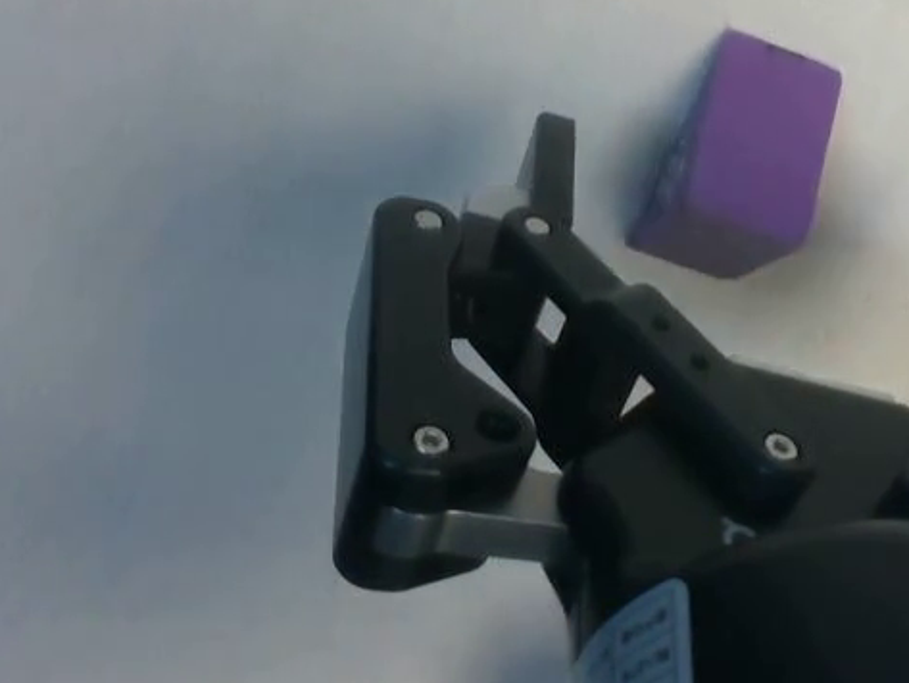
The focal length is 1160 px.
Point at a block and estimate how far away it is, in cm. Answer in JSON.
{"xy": [738, 154], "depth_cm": 25.5}
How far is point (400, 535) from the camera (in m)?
0.14
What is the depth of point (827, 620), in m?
0.11
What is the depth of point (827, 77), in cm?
26.2
